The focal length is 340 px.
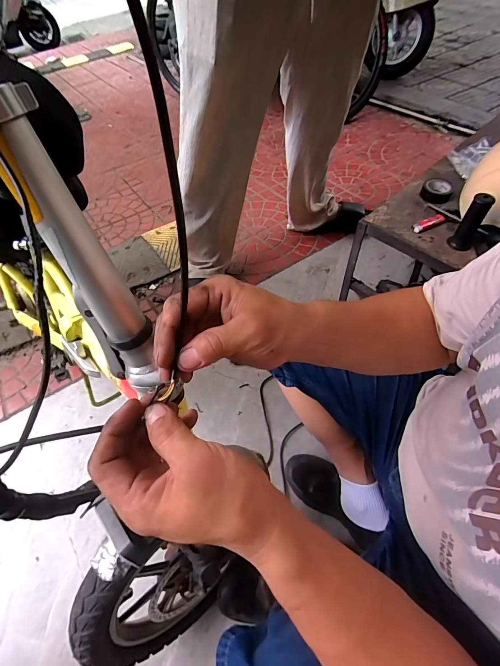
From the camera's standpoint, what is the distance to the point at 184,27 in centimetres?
60.0

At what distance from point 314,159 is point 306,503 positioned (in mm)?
951

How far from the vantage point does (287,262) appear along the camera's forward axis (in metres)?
1.209

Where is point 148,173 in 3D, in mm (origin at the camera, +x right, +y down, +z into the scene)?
(-518, -815, 1718)

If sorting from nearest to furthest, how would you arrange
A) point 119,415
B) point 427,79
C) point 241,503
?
point 241,503
point 119,415
point 427,79

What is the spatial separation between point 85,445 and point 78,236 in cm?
77.0

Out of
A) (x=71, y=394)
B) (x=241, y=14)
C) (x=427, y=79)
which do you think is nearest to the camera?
(x=241, y=14)

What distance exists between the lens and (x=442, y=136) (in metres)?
1.724

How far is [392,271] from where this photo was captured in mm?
1183

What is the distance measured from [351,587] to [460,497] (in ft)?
0.454

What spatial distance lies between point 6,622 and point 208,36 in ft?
3.853

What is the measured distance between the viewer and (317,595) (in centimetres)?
22.3

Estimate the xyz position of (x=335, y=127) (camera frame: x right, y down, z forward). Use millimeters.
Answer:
(238, -572, 936)

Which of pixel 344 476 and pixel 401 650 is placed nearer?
pixel 401 650

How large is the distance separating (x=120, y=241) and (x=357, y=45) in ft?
3.407

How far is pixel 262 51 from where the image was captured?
0.634 metres

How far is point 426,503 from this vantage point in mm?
397

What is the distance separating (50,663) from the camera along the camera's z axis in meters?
0.643

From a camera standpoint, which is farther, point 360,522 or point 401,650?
point 360,522

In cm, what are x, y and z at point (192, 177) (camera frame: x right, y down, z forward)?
(-14.4, -39.4, 85.0)

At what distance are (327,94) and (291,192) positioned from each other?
0.337 m

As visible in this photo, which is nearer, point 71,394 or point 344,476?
point 344,476

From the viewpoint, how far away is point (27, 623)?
0.679 meters
